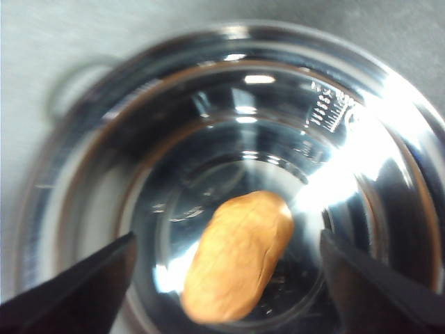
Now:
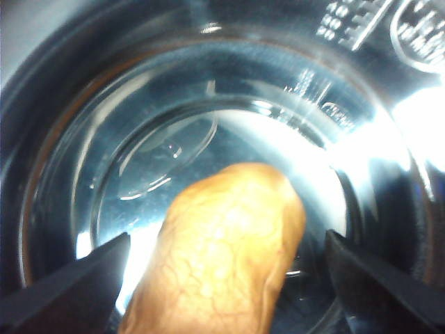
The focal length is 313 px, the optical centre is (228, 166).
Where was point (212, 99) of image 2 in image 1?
[243, 153]
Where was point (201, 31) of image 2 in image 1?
[241, 113]
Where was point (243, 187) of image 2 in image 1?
[258, 201]
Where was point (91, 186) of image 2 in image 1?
[160, 202]
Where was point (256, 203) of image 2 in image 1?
[264, 210]
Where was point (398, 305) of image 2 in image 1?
on the gripper
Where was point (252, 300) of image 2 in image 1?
[258, 260]
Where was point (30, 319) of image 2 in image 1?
on the gripper
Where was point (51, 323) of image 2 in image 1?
on the gripper
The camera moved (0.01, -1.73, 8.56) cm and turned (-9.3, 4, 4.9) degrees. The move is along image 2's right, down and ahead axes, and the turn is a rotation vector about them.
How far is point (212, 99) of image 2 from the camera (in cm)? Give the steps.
Match in image 1: (243, 153)
Lens distortion: small
Without the rotation = (243, 153) rotated by (9.3, -4, -4.9) degrees = (218, 101)
Shift in x = 218 - 212 = 6 px, too small to triangulate
Estimated depth ~ 16.5 cm
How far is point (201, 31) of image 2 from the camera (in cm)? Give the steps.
Match in image 1: (241, 113)
Lens distortion: small
Without the rotation = (241, 113) rotated by (9.3, -4, -4.9) degrees = (212, 59)
Shift in y = 59 - 31 = 28 px
Pixels from centre = 59 - 166 = -107 px
Depth = (focal length * move down - pixels from centre * move ahead) / shift = (313 * (-1.73) - (-107) * 8.56) / 28 = (-541.49 - (-915.92)) / 28 = 374.43 / 28 = 13.4 cm
